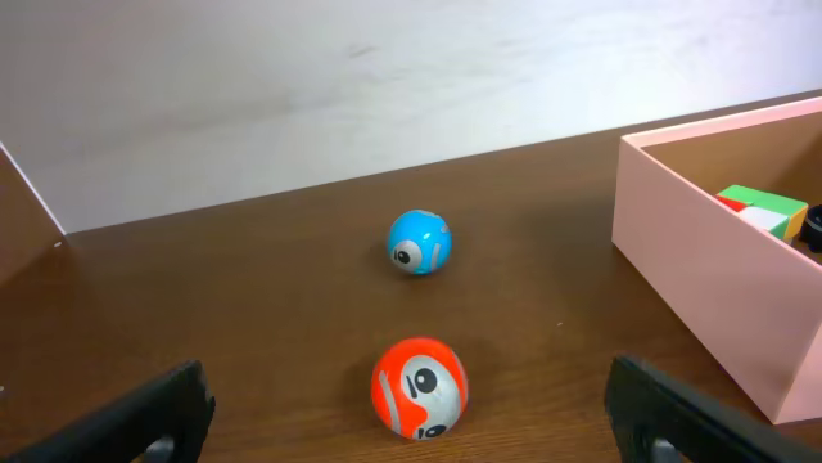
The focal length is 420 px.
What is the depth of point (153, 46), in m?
0.528
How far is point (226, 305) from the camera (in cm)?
41.1
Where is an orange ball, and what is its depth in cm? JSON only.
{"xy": [419, 387], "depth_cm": 22.6}
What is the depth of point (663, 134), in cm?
33.1
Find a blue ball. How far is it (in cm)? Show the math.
Location: (419, 242)
Edge pixels: (388, 242), (451, 242)
Size in pixels = 451 - 388 = 63 px
Physical size ≈ 5.7 cm
Distance from the camera = focal length * physical size / size in pixels = 420 * 5.7 / 63 = 38.0 cm
